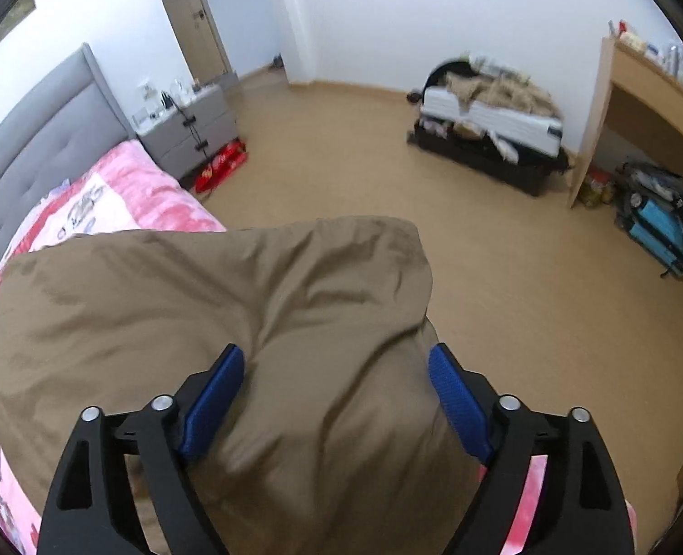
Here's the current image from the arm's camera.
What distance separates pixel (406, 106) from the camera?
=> about 149.9 cm
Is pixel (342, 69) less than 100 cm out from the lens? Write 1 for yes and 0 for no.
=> 0
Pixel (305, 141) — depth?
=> about 135.2 cm
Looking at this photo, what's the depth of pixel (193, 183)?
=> about 119.3 cm
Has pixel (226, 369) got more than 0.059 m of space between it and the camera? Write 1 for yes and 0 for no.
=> 1
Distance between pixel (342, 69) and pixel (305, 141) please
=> about 88.7 cm
